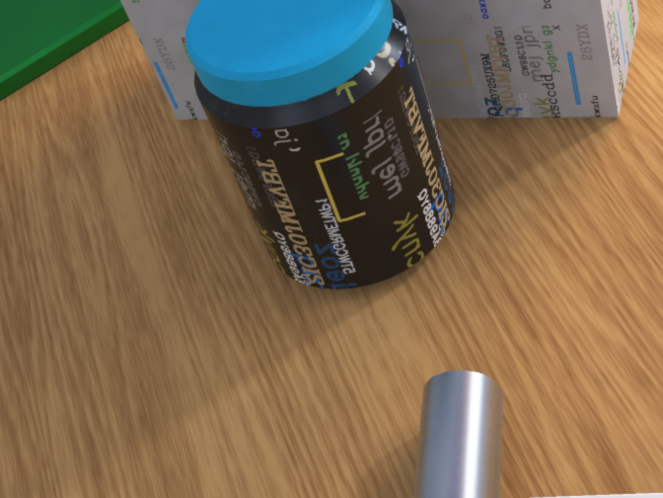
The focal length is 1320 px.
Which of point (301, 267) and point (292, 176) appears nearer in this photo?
point (292, 176)

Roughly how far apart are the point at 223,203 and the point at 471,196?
0.107 meters

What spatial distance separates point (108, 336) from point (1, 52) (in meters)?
0.204

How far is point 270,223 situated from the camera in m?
0.481

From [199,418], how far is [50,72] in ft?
0.812

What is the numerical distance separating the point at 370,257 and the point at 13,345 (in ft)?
0.508

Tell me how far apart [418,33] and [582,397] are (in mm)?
164

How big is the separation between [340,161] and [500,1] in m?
0.100

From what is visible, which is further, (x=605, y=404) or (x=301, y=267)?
(x=301, y=267)

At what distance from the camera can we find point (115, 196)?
575mm

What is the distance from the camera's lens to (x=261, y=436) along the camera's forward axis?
46.5 centimetres

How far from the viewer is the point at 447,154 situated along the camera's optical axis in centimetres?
53.6

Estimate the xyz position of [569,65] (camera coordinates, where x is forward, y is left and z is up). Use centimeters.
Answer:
(51.0, -9.2, 7.1)

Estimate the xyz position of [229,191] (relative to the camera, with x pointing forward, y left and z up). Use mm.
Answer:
(557, 43, 24)

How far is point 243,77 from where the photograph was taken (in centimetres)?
42.7

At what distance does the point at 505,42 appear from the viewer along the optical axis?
0.510 meters

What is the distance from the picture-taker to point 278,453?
0.458m

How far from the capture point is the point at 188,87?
0.580 m

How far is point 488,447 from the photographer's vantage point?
0.412m

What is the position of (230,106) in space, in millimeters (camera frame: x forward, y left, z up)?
(443, 34, 48)
